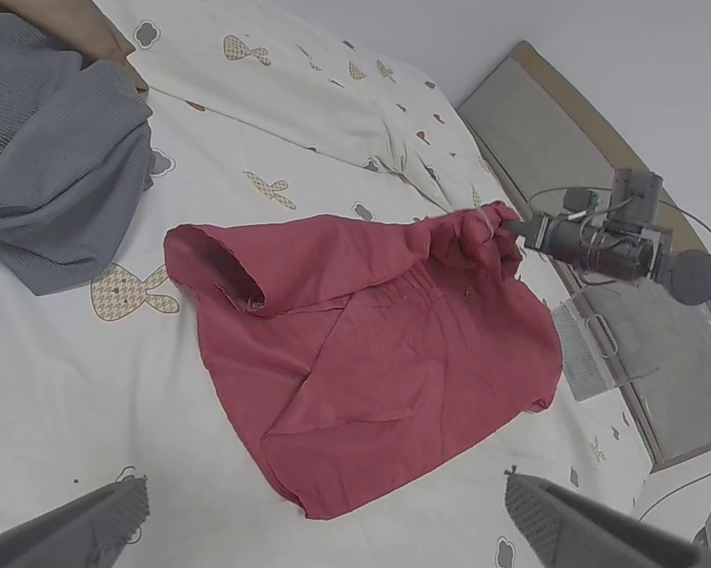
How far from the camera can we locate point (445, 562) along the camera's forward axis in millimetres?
339

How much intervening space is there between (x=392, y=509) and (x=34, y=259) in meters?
0.392

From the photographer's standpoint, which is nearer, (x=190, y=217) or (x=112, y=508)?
(x=112, y=508)

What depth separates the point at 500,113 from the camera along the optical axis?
1352 mm

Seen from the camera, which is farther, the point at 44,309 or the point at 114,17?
the point at 114,17

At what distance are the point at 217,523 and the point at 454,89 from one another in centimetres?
157.3

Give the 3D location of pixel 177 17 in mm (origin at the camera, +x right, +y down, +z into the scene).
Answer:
(-280, -440, 504)

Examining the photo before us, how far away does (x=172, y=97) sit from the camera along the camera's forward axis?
1.634 feet

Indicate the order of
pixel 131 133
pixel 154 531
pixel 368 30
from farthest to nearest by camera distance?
pixel 368 30, pixel 131 133, pixel 154 531

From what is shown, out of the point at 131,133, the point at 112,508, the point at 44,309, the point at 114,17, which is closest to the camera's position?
the point at 112,508

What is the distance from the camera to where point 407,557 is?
12.52 inches

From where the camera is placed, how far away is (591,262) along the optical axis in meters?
0.406

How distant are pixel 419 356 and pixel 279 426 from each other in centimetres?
23.0

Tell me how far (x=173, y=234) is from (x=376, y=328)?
254 mm

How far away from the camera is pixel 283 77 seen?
58.7 cm

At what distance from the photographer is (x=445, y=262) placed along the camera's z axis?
23.31 inches

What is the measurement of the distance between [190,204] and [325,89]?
0.367 m

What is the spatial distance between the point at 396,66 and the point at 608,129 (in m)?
0.741

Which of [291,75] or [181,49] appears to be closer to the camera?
[181,49]

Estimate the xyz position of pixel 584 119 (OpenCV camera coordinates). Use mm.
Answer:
(786, -560, 1145)

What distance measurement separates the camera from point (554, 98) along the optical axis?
3.945ft

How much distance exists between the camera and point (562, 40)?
127.8 centimetres

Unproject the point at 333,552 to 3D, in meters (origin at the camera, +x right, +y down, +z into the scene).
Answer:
(-0.015, 0.229, 0.281)
